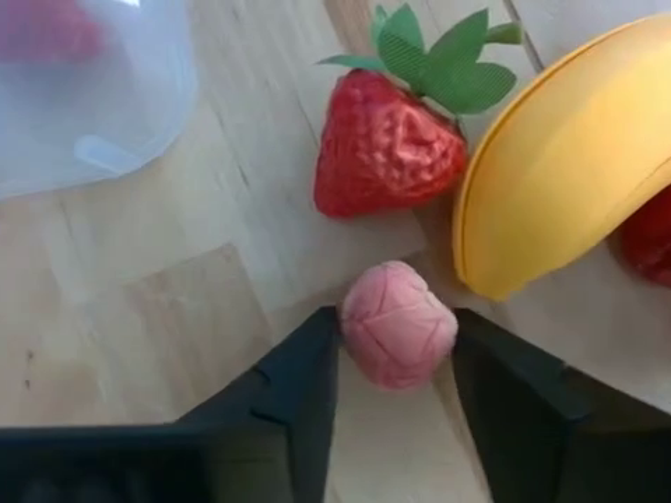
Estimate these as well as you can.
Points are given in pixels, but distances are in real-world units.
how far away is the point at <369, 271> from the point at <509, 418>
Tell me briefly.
It's about 4.1 cm.
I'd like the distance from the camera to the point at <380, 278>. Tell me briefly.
Looks like 9.7 cm.
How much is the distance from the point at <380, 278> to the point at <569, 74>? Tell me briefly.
Around 5.5 cm, point to point.
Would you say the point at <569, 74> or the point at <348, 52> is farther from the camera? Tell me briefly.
The farther one is the point at <348, 52>.
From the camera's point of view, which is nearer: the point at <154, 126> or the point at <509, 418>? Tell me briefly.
The point at <509, 418>, it seems.
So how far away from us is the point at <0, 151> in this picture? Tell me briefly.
I'd say 11.8 cm.
